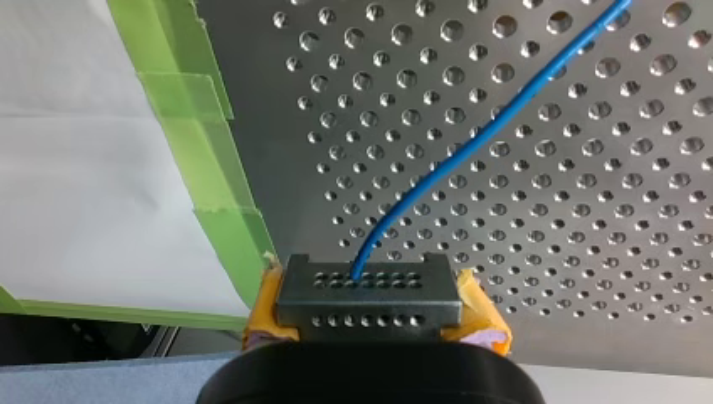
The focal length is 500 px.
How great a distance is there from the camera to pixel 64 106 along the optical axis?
278mm

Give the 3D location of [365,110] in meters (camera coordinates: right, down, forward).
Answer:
(0.003, -0.050, 0.239)

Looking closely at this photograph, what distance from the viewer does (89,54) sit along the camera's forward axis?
0.814ft

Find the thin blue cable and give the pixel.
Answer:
(488,133)

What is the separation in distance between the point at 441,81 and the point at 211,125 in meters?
0.12

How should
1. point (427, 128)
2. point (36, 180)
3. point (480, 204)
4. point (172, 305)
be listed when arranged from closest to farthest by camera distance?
point (427, 128), point (480, 204), point (36, 180), point (172, 305)

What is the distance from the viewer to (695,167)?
0.754ft

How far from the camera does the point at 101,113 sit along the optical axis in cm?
27.5

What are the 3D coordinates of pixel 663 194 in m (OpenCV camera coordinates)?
(0.146, -0.010, 0.244)

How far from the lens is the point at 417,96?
0.752 ft

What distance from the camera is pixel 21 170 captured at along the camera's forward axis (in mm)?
327

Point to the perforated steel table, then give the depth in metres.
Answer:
(547, 253), 0.288 metres

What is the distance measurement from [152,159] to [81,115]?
0.04 metres

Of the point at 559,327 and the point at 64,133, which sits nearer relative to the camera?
the point at 64,133

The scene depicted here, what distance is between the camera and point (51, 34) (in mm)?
245

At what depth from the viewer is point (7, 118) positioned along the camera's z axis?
0.29 meters

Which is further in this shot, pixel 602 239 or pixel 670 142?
pixel 602 239

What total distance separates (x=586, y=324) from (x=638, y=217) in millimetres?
100

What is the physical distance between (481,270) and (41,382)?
38.5 cm
